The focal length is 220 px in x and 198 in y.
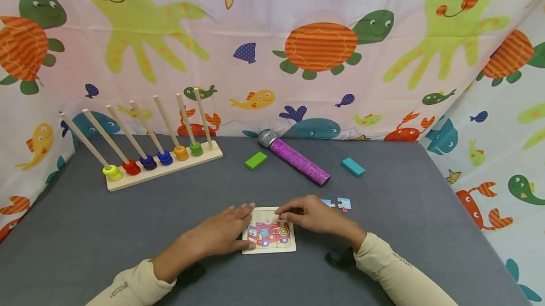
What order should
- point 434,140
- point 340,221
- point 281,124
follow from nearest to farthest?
point 340,221 → point 281,124 → point 434,140

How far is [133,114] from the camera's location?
62.4 centimetres

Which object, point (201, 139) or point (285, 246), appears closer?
point (285, 246)

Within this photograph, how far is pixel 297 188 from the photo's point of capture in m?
0.551

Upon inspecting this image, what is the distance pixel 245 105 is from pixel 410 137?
20.82 inches

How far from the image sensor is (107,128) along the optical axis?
649mm

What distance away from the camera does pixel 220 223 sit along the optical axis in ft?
1.331

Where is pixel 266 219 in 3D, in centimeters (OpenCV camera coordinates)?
(-1.3, 16.4, 49.3)

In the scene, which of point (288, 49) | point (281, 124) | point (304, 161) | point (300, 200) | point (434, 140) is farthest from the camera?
point (434, 140)

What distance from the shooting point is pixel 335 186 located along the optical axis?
56.7 cm

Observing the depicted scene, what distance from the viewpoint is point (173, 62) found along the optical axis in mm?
502

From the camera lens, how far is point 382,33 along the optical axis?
0.445m

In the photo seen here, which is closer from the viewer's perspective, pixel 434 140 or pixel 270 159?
pixel 270 159

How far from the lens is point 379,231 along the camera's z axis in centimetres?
48.7

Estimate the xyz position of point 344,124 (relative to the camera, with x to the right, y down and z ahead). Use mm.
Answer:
(203, -91, 629)

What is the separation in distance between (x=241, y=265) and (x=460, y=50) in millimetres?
687

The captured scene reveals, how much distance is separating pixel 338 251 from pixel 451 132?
55.8 cm

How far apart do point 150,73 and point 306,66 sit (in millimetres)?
359

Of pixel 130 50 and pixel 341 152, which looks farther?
pixel 341 152

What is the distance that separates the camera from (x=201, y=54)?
0.487 meters

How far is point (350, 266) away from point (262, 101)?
1.503 ft

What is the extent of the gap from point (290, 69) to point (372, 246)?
434 mm

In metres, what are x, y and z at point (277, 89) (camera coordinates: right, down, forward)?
(0.013, -0.175, 0.560)
